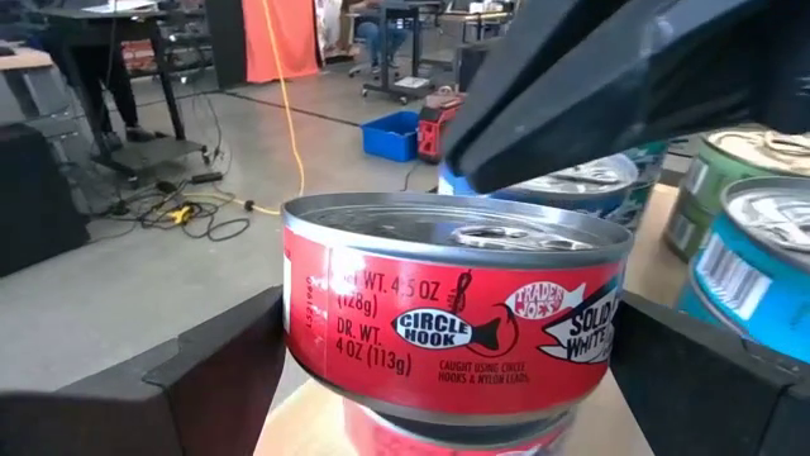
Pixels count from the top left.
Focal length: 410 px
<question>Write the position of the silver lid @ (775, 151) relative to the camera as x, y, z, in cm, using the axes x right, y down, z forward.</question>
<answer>(18.5, -4.1, 20.4)</answer>
